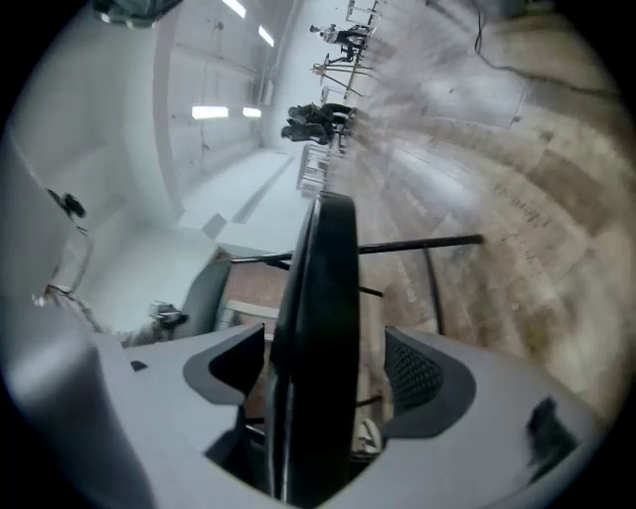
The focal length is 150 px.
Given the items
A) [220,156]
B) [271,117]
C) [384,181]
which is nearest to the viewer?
[384,181]

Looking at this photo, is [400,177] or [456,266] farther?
[400,177]

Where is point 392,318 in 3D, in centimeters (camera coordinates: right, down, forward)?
(28.1, 25.5, 53.7)

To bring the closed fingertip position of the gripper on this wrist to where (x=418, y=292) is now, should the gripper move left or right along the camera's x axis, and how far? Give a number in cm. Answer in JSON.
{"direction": "right", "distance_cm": 33.1}

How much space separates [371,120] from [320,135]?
1.449 m

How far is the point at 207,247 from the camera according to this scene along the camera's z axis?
5.602ft

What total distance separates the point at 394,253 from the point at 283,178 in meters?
4.407

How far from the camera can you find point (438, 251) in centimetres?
39.2

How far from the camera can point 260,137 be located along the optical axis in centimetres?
503.3

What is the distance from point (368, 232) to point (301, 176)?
3.002 meters

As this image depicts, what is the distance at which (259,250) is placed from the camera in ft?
5.944

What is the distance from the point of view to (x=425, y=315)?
1.267 ft

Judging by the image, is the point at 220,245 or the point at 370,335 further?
the point at 220,245

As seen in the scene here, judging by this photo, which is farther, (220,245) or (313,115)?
(313,115)

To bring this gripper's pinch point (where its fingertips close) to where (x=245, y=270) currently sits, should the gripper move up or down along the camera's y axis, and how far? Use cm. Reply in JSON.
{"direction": "down", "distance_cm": 15.7}

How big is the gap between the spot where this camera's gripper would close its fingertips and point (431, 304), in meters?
0.443

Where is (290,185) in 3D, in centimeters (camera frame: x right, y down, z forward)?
(-82.9, -188.3, 382.2)

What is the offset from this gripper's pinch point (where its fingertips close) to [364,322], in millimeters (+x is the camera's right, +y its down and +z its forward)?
(235, 308, 631)

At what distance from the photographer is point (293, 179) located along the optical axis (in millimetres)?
4176

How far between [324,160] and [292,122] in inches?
114.30

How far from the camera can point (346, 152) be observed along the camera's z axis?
2091mm

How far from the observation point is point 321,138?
2.263 m

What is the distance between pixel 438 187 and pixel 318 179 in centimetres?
454.5

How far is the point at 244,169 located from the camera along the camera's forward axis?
12.206 ft

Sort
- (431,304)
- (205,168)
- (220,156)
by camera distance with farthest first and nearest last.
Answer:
(220,156), (205,168), (431,304)

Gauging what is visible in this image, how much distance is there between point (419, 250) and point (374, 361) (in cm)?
51.0

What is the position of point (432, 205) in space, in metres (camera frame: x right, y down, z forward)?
(0.387, -0.171, 0.436)
